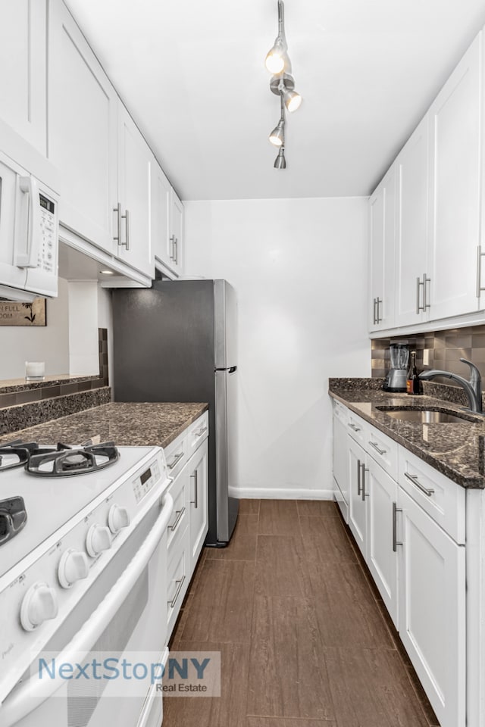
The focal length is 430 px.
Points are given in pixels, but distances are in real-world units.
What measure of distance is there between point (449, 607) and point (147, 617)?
0.79m

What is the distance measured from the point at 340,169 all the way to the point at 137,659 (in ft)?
9.25

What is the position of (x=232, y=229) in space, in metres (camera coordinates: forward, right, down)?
(3.41, -0.08, -1.07)

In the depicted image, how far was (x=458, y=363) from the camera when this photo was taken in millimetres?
2479

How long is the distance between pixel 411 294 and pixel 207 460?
1477 mm

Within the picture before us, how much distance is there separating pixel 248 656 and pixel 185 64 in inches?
93.7

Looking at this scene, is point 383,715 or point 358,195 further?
point 358,195

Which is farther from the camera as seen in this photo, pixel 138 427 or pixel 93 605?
pixel 138 427

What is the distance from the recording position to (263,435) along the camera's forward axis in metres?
3.41

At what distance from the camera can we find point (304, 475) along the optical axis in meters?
3.41

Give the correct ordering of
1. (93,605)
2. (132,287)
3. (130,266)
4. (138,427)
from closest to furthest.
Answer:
1. (93,605)
2. (138,427)
3. (130,266)
4. (132,287)

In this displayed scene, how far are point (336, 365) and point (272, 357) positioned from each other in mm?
504

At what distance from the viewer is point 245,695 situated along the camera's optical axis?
148cm

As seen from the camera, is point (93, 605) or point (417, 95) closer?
point (93, 605)

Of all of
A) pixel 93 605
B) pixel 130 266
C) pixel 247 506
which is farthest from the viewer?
pixel 247 506

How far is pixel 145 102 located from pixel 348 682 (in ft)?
8.42

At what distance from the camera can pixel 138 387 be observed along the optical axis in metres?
2.60

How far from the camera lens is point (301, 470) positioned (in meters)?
3.41

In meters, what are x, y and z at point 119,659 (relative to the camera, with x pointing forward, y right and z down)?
(0.93, -0.27, 0.64)

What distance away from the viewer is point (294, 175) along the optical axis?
2.93 metres

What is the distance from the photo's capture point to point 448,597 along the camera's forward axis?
114cm

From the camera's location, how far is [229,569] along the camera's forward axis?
7.64 feet

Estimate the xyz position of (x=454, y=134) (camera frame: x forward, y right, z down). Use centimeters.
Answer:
(176, 87, -94)
